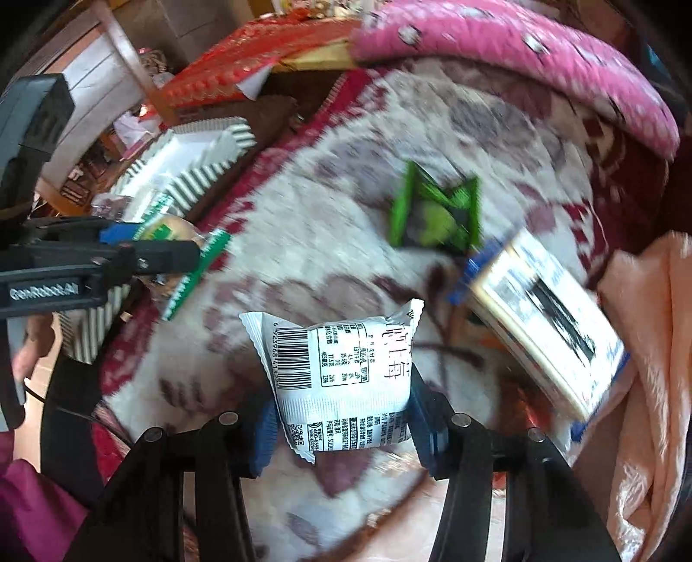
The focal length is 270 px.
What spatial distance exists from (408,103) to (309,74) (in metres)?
0.335

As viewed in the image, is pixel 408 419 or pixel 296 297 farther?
pixel 296 297

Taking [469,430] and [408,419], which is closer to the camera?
[469,430]

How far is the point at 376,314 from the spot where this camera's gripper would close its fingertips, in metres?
0.053

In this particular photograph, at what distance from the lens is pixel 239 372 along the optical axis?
16.8 cm

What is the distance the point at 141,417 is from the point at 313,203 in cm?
25.2

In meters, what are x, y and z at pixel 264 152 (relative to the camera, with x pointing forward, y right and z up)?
(0.282, -0.094, 0.180)

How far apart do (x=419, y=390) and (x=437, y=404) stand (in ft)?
0.036

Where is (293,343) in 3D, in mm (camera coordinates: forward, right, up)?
(93, -17, -16)

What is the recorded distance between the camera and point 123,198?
23.6cm

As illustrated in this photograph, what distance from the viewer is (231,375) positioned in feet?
0.549

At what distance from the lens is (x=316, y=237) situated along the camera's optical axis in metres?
0.202

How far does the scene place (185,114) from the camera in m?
0.885

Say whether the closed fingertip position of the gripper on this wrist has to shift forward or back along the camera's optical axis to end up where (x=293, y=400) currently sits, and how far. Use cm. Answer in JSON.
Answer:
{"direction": "back", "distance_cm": 3.8}

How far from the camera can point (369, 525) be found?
0.119 m

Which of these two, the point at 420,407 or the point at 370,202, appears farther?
the point at 370,202

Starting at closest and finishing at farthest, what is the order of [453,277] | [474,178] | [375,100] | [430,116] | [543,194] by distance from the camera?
[474,178], [453,277], [543,194], [430,116], [375,100]

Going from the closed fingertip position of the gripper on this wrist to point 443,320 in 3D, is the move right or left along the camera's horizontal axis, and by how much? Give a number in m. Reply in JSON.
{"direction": "right", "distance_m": 0.064}

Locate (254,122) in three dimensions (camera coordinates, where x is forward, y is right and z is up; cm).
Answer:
(30.7, -12.6, 25.4)

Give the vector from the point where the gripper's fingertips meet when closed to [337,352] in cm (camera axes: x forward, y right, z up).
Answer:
(-3.6, -0.2, 1.7)

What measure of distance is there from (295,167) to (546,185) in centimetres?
27.1

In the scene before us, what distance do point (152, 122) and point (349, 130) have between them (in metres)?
1.776

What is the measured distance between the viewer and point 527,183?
0.208 m

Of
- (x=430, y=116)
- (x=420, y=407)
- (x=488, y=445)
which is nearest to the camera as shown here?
(x=488, y=445)

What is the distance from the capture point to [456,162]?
0.218 metres

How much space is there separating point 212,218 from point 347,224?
15.4cm

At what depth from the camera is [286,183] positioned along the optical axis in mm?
236
